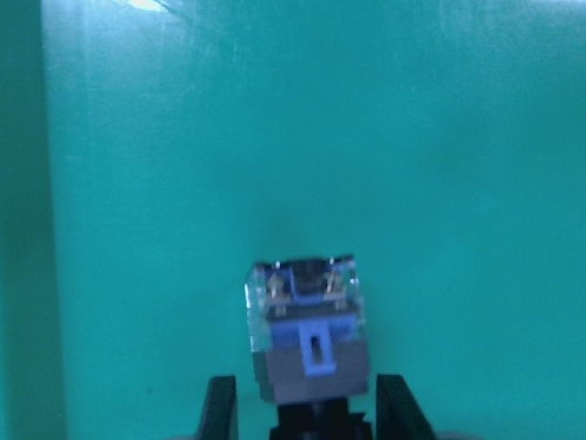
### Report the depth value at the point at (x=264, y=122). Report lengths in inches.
7.5

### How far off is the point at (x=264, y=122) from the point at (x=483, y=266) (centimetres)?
9.7

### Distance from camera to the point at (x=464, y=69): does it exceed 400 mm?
No.

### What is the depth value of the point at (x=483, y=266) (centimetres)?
20.7

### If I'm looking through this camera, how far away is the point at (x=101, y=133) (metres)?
0.182

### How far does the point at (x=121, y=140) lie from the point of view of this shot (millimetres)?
183

